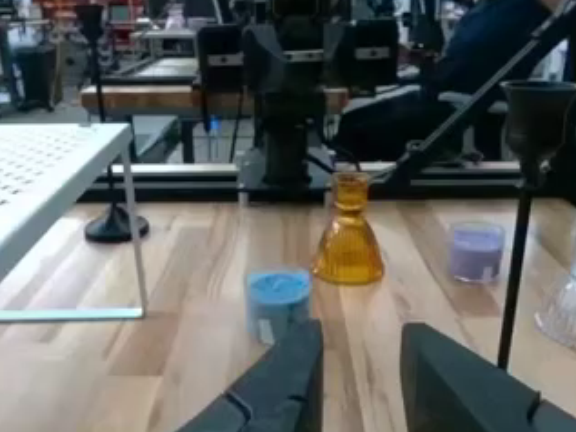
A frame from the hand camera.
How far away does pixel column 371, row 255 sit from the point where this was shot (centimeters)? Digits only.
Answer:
53.4
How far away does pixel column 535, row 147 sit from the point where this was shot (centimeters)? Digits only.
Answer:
26.5
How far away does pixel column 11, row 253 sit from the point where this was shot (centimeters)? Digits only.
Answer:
23.6
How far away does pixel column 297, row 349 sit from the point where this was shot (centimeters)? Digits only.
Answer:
9.1
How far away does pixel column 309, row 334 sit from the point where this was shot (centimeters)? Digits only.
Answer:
9.8
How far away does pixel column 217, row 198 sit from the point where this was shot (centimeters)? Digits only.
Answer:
75.3
